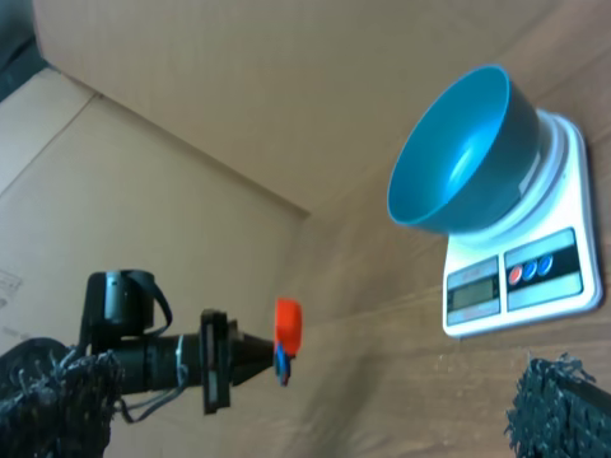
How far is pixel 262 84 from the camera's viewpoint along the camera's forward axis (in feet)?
2.649

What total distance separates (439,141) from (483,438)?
0.294m

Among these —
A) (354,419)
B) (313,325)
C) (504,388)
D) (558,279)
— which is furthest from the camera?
(313,325)

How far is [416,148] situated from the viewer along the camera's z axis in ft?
1.503

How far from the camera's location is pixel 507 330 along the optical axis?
34.5 cm

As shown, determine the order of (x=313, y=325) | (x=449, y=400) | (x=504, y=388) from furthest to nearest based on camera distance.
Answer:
(x=313, y=325)
(x=449, y=400)
(x=504, y=388)

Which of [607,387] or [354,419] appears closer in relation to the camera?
[607,387]

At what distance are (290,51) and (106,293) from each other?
0.506 metres

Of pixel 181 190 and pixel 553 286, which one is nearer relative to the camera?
pixel 553 286

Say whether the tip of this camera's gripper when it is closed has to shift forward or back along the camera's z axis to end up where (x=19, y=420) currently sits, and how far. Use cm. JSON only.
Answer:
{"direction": "back", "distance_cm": 2.7}

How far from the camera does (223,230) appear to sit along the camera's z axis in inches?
41.93

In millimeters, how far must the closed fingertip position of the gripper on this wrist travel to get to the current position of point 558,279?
277

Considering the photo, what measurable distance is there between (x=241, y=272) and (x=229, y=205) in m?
0.180

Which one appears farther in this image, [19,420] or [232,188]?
[232,188]

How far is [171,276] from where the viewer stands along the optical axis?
975mm

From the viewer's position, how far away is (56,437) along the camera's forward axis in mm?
77

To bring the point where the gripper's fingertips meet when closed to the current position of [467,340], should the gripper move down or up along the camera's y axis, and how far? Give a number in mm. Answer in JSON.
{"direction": "down", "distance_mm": 70}

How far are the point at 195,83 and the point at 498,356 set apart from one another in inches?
30.59

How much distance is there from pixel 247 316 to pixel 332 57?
0.629 m

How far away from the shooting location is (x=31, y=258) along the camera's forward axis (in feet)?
2.851

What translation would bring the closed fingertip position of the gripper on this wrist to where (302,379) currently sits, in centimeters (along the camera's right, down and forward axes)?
(-0.8, 21.2, 58.3)

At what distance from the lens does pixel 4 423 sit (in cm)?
6.5

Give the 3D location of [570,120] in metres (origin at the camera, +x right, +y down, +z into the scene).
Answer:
(0.259, -0.106, 0.389)

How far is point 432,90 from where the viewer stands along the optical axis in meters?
0.683

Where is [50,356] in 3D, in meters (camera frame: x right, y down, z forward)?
(-0.230, 0.116, 0.381)

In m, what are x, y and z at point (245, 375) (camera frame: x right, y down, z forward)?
(-0.062, 0.152, 0.431)

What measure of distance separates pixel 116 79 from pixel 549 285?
969 mm
